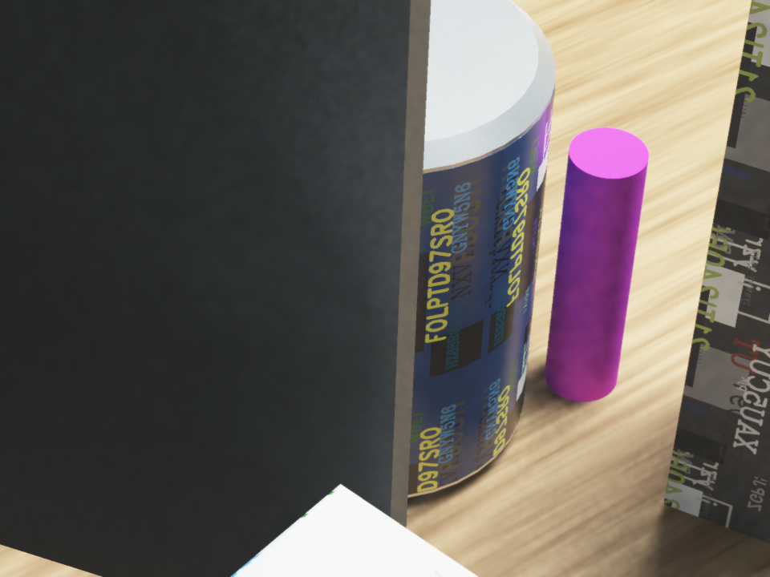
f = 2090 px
**What's the range from the camera to the cylinder at pixel <595, 262>?**
19.5 in, roughly.

**depth of the point at <232, 14>**
Depth: 10.2 in.

**Of the point at <96, 400> and the point at <732, 453>, which is a longer way from the camera?**
The point at <732, 453>, by depth.

**Which of these two is further from the camera: the point at <460, 151>, the point at <90, 124>?**
Farther: the point at <460, 151>

